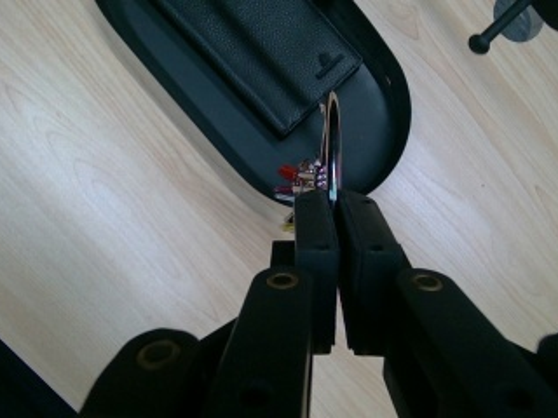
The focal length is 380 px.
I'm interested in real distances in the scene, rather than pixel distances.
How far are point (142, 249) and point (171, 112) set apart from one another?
0.115 m

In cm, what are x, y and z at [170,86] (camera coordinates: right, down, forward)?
(-8.7, -9.9, 31.0)

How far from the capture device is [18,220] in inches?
12.24

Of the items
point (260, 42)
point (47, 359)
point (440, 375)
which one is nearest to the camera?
point (440, 375)

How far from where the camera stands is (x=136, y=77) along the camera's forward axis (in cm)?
31.1

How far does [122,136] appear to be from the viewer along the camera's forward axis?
0.313 meters

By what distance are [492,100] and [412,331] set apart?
338 mm

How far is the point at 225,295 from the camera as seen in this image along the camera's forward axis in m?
0.322

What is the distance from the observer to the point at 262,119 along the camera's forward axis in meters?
0.304

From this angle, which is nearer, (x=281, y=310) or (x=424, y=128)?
(x=281, y=310)

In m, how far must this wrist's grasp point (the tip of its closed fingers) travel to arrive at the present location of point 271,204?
0.212

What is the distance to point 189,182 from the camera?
31.7 centimetres

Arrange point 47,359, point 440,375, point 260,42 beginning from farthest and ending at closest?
point 47,359, point 260,42, point 440,375

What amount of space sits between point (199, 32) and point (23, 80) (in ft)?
0.472

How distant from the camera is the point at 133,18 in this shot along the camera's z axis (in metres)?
0.308

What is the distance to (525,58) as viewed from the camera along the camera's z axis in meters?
0.330

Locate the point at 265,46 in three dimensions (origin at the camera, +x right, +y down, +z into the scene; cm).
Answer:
(-1.0, -12.8, 29.7)

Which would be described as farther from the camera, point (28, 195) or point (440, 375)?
point (28, 195)

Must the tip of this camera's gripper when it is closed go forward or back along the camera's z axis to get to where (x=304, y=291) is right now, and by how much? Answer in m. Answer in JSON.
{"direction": "back", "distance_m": 0.041}

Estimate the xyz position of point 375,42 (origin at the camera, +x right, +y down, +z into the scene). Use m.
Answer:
(0.078, -0.133, 0.297)

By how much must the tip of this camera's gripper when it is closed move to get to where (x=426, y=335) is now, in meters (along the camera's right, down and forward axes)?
(0.008, 0.014, -0.053)

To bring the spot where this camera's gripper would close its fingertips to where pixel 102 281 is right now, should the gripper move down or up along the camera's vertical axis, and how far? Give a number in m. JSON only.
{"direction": "down", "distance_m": 0.052}

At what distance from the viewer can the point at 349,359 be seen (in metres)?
0.331

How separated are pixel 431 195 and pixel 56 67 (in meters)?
0.328

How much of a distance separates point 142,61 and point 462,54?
0.274 m

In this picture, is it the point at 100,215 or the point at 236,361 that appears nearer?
the point at 236,361
